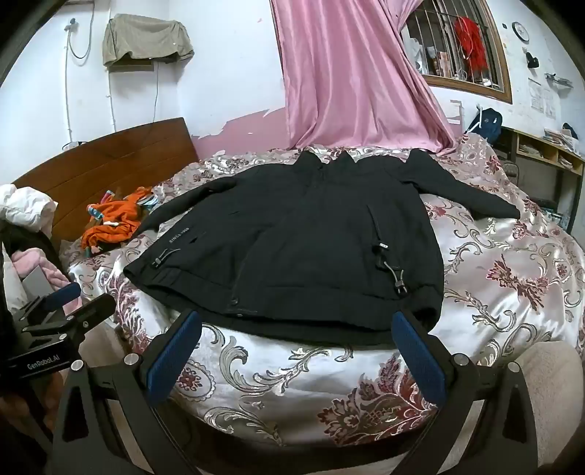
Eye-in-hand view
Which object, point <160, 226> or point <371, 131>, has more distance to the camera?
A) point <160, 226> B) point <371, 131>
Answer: B) point <371, 131>
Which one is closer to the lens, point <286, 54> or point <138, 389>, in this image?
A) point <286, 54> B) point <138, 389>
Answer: B) point <138, 389>
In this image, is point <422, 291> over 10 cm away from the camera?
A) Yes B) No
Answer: A) Yes
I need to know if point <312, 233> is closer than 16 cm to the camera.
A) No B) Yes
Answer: A) No
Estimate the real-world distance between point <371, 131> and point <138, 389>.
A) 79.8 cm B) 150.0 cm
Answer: B) 150.0 cm
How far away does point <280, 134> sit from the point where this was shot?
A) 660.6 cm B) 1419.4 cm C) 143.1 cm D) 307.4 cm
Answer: C) 143.1 cm
